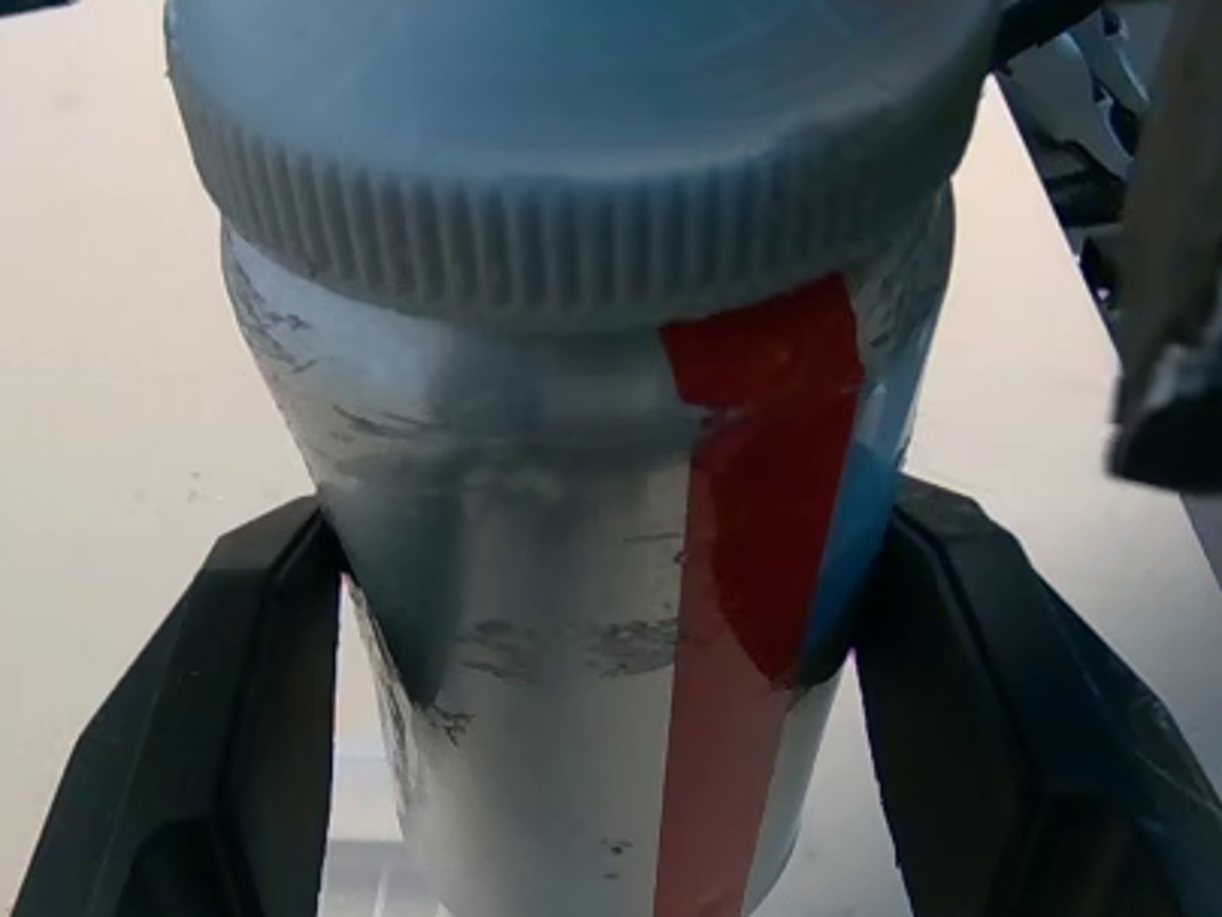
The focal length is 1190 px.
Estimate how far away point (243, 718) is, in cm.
9.6
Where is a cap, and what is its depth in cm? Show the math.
Location: (533, 55)
Opposite edges: (170, 57), (984, 57)
Span in the image = 984 - 170 = 814 px
True span: about 5.3 cm
Depth = focal length * true span / span in the image = 1190 * 5.3 / 814 = 7.7 cm
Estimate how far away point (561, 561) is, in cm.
9.1
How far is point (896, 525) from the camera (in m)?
0.11
